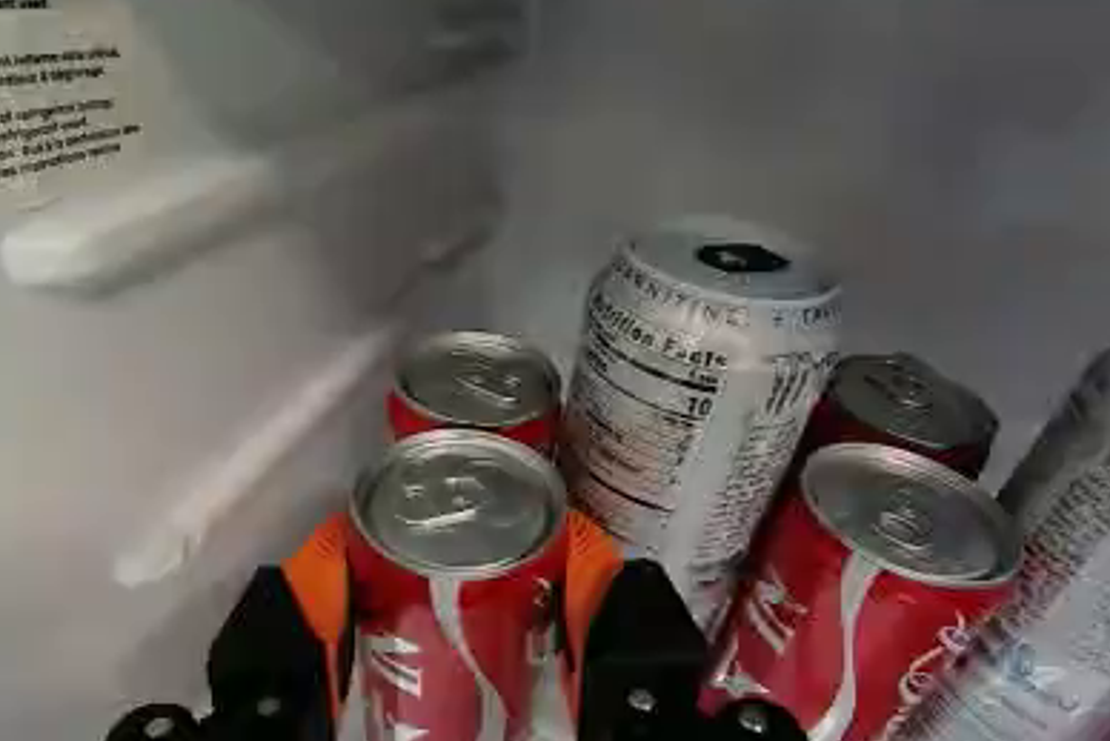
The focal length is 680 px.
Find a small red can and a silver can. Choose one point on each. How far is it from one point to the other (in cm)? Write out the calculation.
Small red can: at (459, 542), depth ~ 13.9 cm
Silver can: at (705, 356), depth ~ 15.6 cm
Offset in the image plane ~ 6.9 cm
Depth offset = 15.6 - 13.9 = 1.7 cm
Straight-line distance = sqrt(offset in the image plane**2 + depth offset**2) = sqrt(6.9**2 + 1.7**2) = 7.1 cm
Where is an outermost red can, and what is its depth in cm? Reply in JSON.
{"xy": [882, 562], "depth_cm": 16.7}
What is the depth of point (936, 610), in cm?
16.5
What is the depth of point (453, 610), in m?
0.135
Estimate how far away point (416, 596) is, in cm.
13.6
